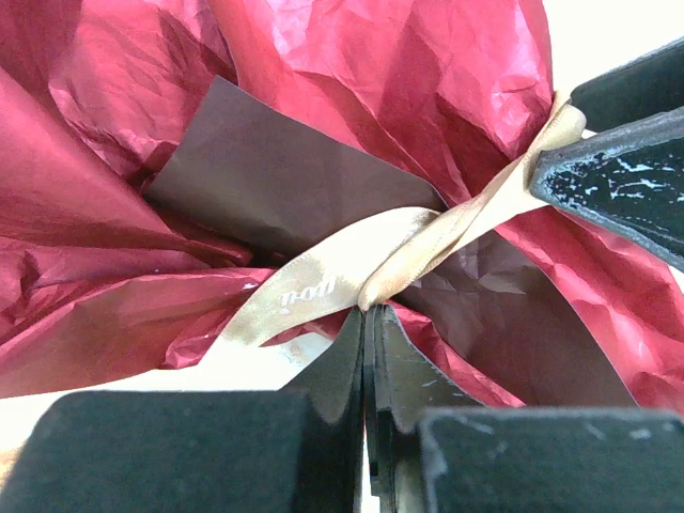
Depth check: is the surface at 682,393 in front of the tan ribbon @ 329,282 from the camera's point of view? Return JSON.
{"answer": false}
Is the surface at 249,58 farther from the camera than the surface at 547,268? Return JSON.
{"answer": false}
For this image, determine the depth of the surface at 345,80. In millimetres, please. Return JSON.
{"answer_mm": 142}
